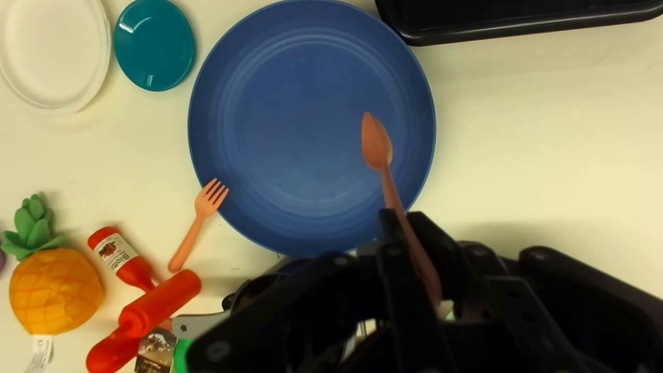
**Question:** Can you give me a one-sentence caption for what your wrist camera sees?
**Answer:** A black gripper holds an orange-pink spoon over a blue plate on a pale table, with a matching fork and toy food nearby.

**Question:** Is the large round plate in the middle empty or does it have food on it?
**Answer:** Empty of food

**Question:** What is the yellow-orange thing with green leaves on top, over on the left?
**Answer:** A toy pineapple

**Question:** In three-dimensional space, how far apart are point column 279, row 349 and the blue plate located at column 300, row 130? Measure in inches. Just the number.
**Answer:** 12.8

